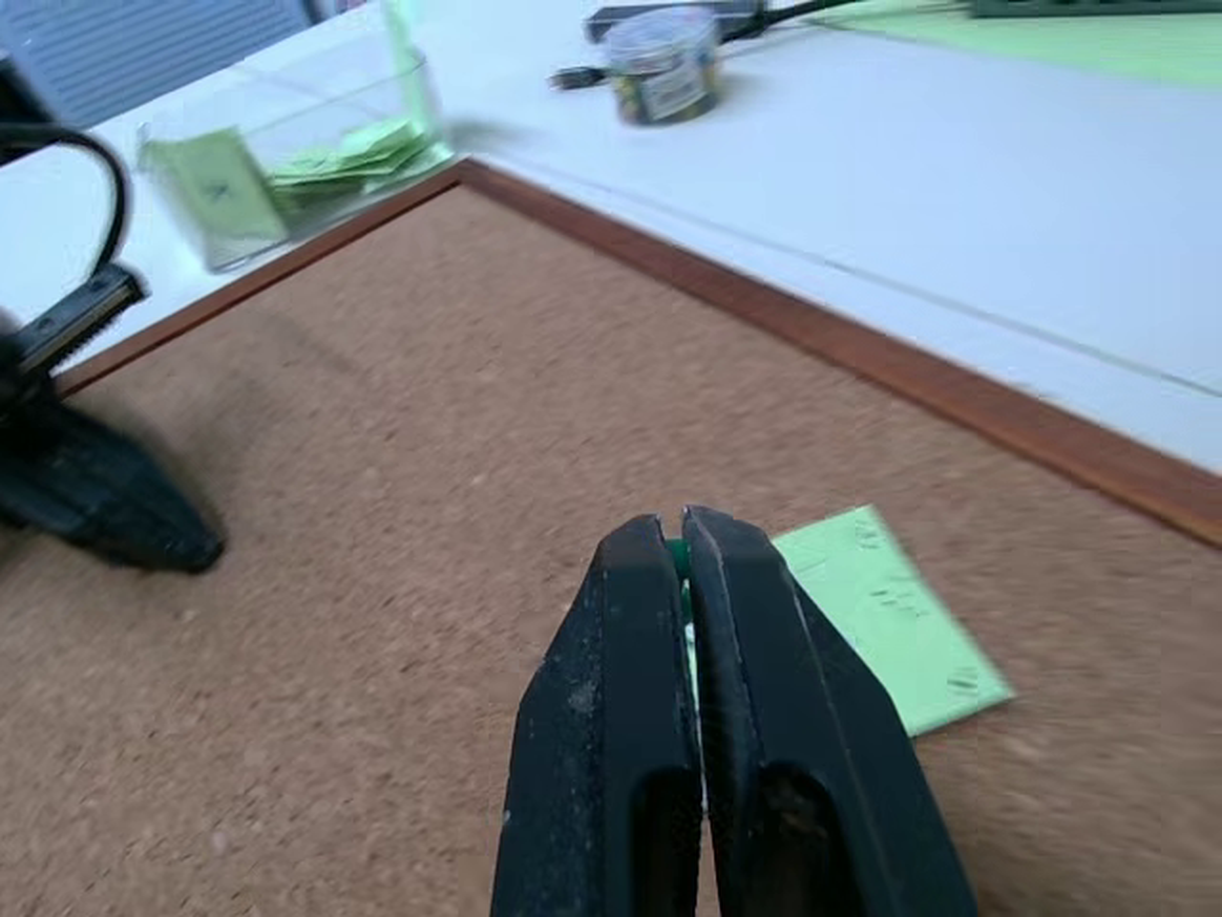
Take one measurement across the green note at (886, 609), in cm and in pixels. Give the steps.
Real size ≈ 5.1 cm
Endpoints: (822, 522), (962, 714)
Size in pixels = sqrt((962 - 822)^2 + (714 - 522)^2) = 238 px
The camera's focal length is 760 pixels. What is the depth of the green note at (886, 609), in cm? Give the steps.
Distance = focal length * real size / size in pixels = 760 * 5.1 / 238 = 16.3 cm
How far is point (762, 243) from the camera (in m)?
0.288
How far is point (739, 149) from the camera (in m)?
0.346
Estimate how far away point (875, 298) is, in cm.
25.0
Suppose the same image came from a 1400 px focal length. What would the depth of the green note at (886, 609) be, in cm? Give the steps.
Distance = focal length * real size / size in pixels = 1400 * 5.1 / 238 = 30.0 cm
